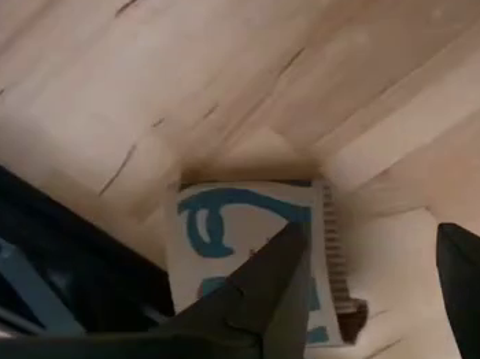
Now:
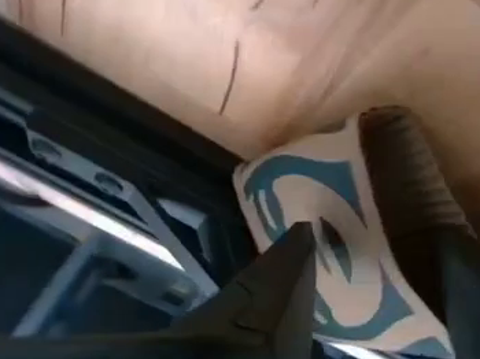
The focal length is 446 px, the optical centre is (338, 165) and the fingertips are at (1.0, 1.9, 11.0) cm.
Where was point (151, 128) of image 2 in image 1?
[34, 204]
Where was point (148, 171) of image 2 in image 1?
[30, 238]
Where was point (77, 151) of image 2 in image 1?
out of view
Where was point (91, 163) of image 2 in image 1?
out of view
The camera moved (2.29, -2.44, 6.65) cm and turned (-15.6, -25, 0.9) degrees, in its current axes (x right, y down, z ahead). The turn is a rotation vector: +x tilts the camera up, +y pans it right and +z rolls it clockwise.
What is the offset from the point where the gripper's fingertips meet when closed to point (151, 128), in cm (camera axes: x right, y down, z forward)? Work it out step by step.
In image 1: (34, 204)
Lens distortion: small
Corrected for the turn = (34, 204) rotated by (15.6, 25, -0.9) degrees = (264, 86)
Disparity in x = 264 - 151 = 113 px
Pixels from centre = 264 - 338 = -74 px
Depth = (focal length * move right - pixels from centre * move ahead) / disparity = (446 * 2.29 - (-74) * 6.65) / 113 = (1021.34 - (-492.1)) / 113 = 1513.44 / 113 = 13.4 cm
Right of the camera = (x - centre x) * depth / focal length = (151 - 338) * 13.4 / 446 = -5.6 cm
Down from the camera = (y - centre y) * depth / focal length = (128 - 165) * 13.4 / 446 = -1.1 cm
Offset = (right, down, depth) - fingertips = (-5.6, -1.1, 13.4) - (1.0, 1.9, 11.0) = (-6.6, -3.0, 2.4) cm
Would the fingertips close on that exact spot? no
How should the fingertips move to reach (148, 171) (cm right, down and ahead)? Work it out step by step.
In image 1: (30, 238)
Lens distortion: small
Corrected for the turn = (30, 238) rotated by (15.6, 25, -0.9) degrees = (264, 115)
Disparity in x = 264 - 148 = 116 px
Pixels from centre = 264 - 338 = -74 px
Depth = (focal length * move right - pixels from centre * move ahead) / disparity = (446 * 2.29 - (-74) * 6.65) / 116 = (1021.34 - (-492.1)) / 116 = 1513.44 / 116 = 13.0 cm
Right of the camera = (x - centre x) * depth / focal length = (148 - 338) * 13.0 / 446 = -5.5 cm
Down from the camera = (y - centre y) * depth / focal length = (171 - 165) * 13.0 / 446 = 0.2 cm
Offset = (right, down, depth) - fingertips = (-5.5, 0.2, 13.0) - (1.0, 1.9, 11.0) = (-6.5, -1.7, 2.0) cm
Would the fingertips close on that exact spot? no
